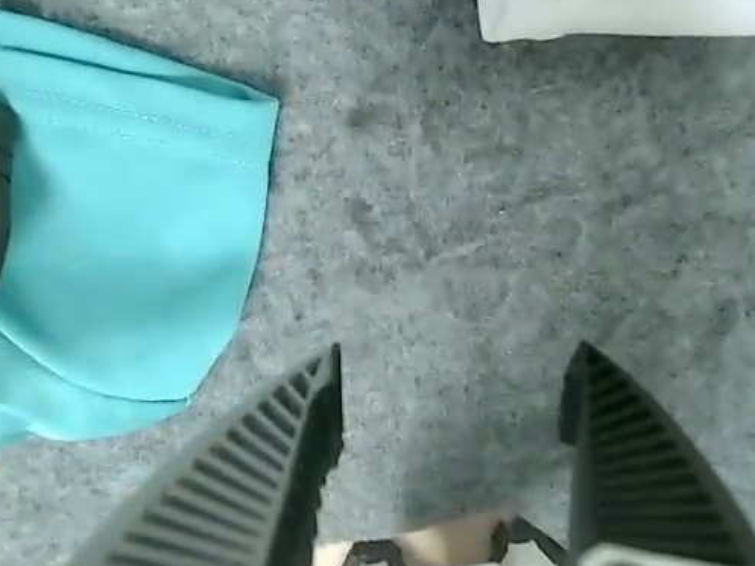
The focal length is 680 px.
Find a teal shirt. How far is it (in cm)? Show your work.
Position in the image: (85, 260)
Edge pixels: (97, 37), (97, 437)
Span in pixels = 437 - 37 = 400 px
Physical span: about 11.4 cm
Depth = focal length * physical span / span in pixels = 680 * 11.4 / 400 = 19.4 cm
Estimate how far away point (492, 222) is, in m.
0.204
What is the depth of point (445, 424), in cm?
23.1
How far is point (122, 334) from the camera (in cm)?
19.4
